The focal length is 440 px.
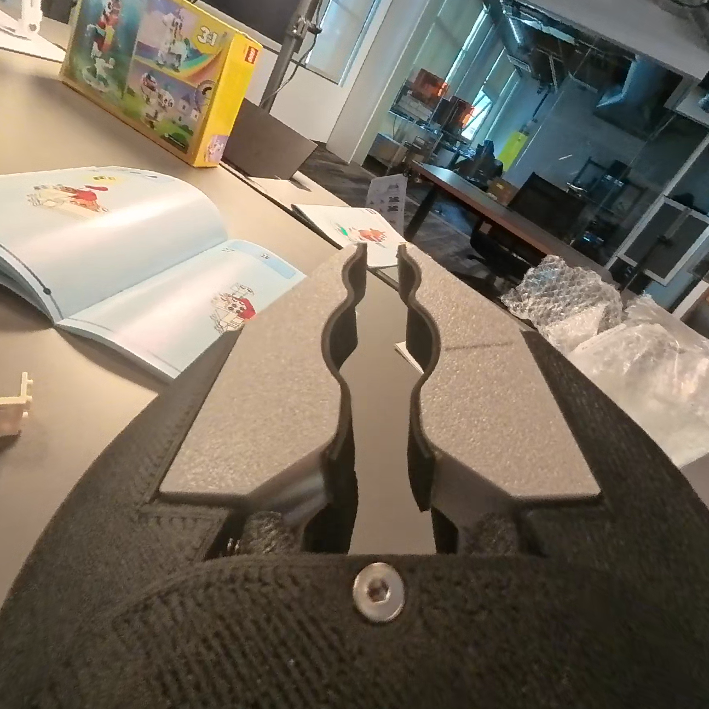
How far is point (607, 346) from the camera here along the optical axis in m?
0.348

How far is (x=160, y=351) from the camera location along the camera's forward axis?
231 mm

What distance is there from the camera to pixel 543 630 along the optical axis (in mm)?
51

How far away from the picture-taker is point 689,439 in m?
0.324

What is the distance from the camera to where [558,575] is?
0.055m

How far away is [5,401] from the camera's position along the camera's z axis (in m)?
0.164

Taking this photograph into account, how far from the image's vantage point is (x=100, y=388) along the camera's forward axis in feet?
0.671

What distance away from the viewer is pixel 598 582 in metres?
0.056

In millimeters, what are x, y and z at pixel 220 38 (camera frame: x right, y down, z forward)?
(-128, -310, 391)

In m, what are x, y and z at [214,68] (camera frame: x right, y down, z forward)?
(-0.136, -0.287, 0.405)

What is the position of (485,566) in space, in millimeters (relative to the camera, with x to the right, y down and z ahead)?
(16, 24, 56)

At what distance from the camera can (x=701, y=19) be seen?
3155mm
